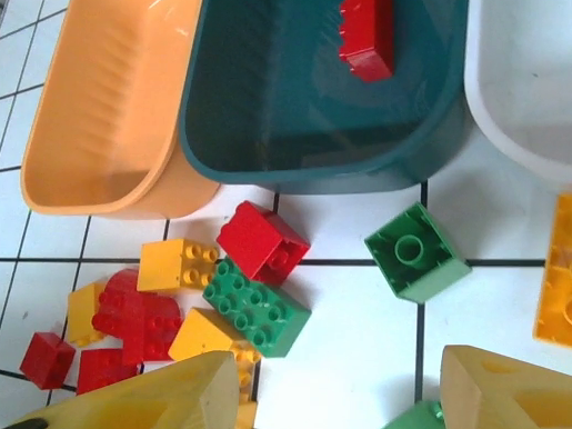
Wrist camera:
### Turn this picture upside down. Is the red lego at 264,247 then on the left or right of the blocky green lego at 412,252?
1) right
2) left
1) right

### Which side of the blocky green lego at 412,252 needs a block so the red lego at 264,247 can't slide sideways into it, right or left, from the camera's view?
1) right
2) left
2) left

